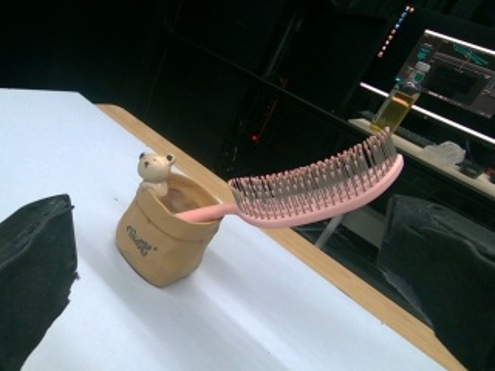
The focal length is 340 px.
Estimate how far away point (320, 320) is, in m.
0.340
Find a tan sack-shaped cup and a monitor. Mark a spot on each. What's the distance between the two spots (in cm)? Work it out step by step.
Tan sack-shaped cup: pixel (169, 235), depth ≈ 27.0 cm
Monitor: pixel (467, 65), depth ≈ 124.5 cm
Difference in the image plane ≈ 113.7 cm
Depth difference = 124.5 - 27.0 = 97.5 cm
Total distance = √(difference in the image plane² + depth difference²) = √(113.7² + 97.5²) = 149.8 cm
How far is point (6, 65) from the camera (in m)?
1.152
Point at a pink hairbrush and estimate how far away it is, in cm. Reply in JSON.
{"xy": [316, 187], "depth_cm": 23.4}
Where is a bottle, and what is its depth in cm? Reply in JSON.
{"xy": [399, 96], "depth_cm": 109.3}
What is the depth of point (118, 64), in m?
1.434
